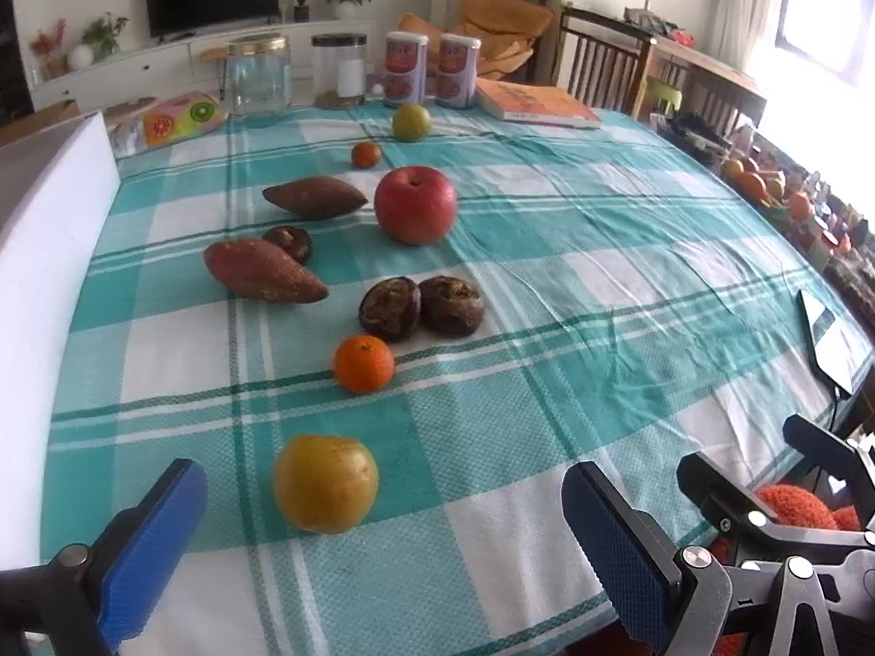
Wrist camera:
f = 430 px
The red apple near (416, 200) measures 6.4 centimetres across.
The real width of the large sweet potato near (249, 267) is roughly 3.8 centimetres.
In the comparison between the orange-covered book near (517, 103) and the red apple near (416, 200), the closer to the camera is the red apple.
